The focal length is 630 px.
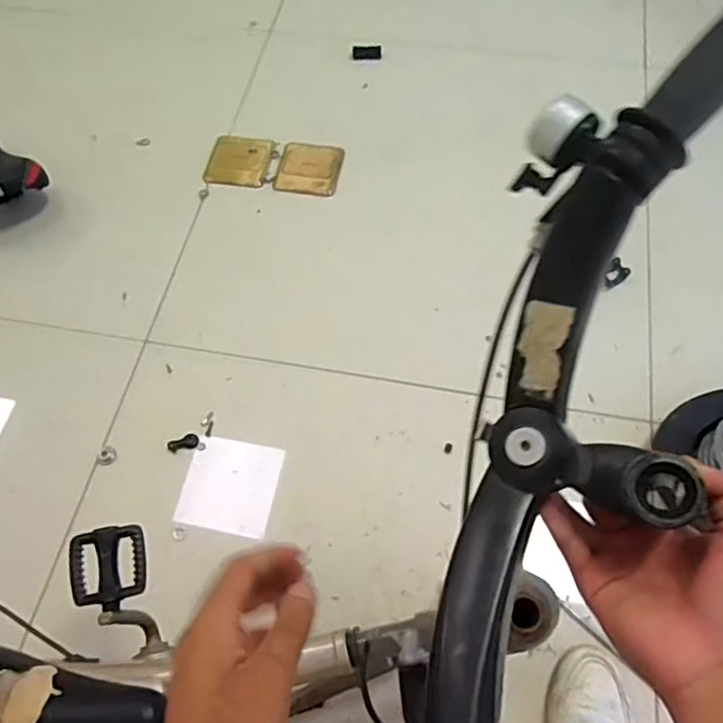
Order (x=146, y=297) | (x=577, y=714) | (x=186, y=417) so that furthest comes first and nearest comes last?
(x=146, y=297), (x=186, y=417), (x=577, y=714)

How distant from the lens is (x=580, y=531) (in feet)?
1.205

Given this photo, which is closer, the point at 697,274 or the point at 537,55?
the point at 697,274

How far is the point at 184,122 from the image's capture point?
4.201 feet

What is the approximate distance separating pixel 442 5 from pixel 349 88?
0.310m

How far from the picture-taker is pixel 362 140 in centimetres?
122.8

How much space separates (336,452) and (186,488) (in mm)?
222

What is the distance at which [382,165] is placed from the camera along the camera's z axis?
3.893 feet

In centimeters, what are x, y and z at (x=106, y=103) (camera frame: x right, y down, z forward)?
(-53.5, -54.0, 132.6)

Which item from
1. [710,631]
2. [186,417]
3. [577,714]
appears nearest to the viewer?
[710,631]

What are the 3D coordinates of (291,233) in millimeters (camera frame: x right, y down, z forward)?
(-126, -231, 1139)

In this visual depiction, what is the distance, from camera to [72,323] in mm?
1048

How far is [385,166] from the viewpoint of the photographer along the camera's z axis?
1.185m

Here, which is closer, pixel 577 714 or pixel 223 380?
pixel 577 714

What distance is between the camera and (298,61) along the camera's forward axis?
134.2 cm

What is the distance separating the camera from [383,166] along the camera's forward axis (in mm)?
1184

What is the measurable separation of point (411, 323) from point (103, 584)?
1.965 feet

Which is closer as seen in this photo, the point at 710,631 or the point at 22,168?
the point at 710,631

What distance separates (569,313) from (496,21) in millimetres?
1248

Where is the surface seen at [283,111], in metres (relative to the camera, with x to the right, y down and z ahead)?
(-0.159, -0.509, 1.288)

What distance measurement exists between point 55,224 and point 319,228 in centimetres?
49.5

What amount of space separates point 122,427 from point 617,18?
4.052 feet

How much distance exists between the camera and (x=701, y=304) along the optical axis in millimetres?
1001
